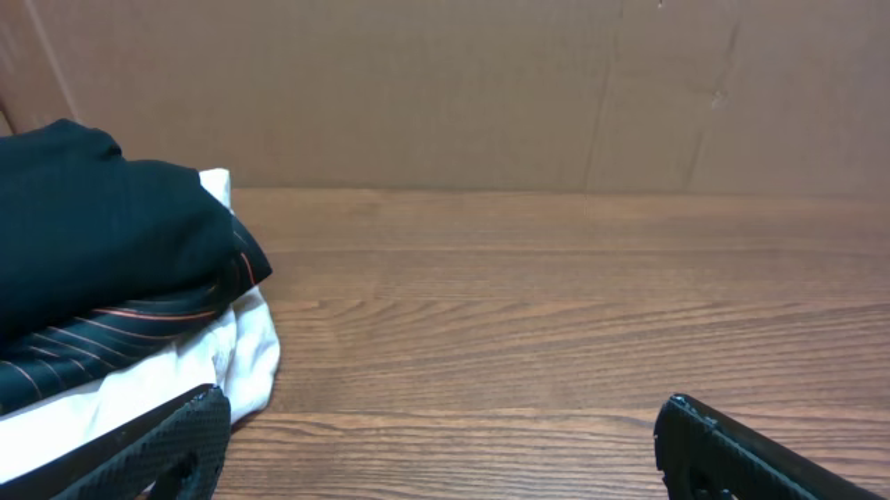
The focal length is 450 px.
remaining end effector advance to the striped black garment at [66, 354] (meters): 0.10
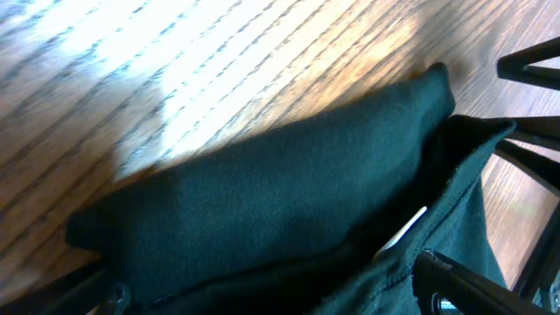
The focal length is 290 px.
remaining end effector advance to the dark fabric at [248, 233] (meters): 0.01
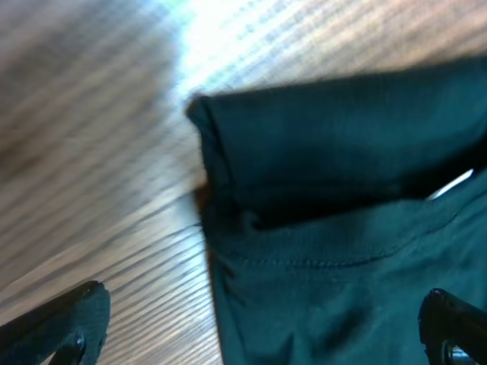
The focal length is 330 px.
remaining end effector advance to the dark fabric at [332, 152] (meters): 0.07
